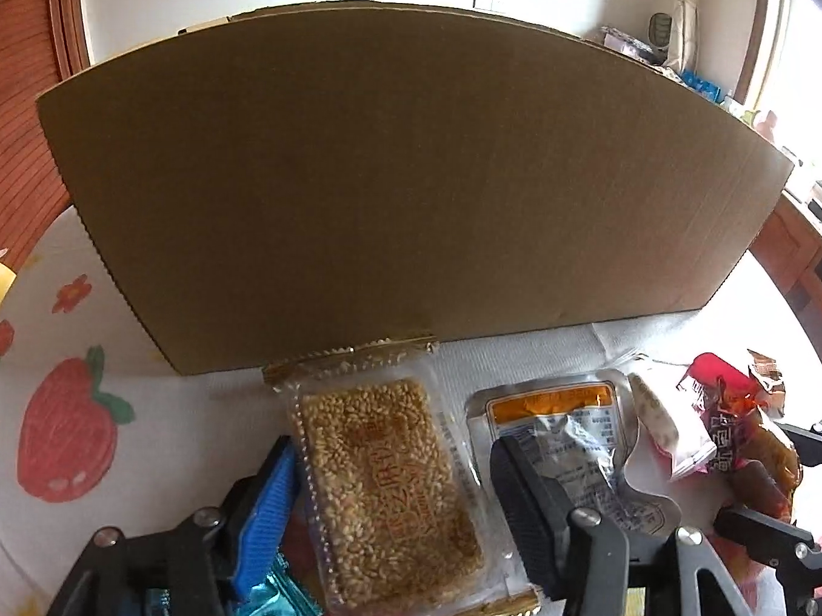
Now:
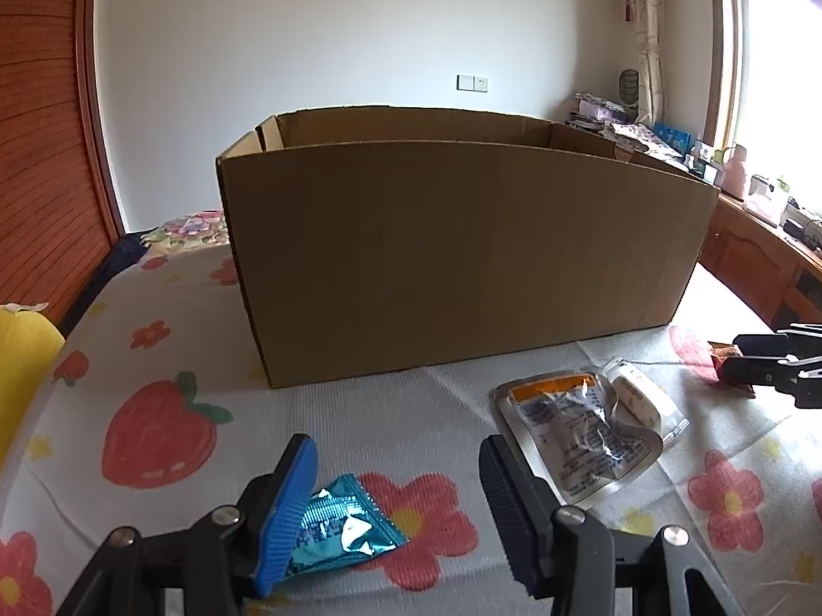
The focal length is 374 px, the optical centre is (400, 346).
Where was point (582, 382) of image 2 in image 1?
[594, 399]
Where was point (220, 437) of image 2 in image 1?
[120, 442]
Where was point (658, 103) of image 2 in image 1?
[689, 52]
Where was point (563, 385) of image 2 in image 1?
[566, 402]
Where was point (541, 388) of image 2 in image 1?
[532, 405]
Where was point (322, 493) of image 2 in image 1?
hidden
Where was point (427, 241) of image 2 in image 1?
[370, 181]
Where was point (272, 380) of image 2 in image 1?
[175, 364]
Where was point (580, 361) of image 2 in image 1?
[592, 356]
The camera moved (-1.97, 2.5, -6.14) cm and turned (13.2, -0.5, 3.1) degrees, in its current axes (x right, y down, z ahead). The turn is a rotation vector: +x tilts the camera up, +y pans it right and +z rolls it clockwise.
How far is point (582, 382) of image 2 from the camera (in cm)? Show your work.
Same point in image 1: (594, 399)
Lens distortion: too large to triangulate
Depth ≈ 18.5 cm
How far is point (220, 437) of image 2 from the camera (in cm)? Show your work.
Same point in image 1: (120, 442)
Lens distortion: too large to triangulate
Depth ≈ 16.5 cm
